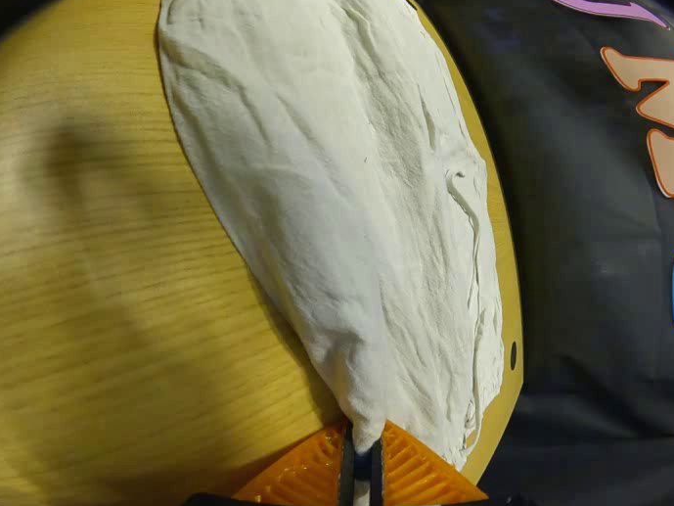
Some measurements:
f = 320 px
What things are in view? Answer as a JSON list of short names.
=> ["white cloth", "wood-grain tabletop", "orange gripper fingers", "black sheet with colourful printed shapes"]
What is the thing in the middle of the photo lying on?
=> a wood-grain tabletop
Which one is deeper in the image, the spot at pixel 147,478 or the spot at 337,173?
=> spot at 337,173
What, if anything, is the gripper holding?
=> a bunched end of white cloth
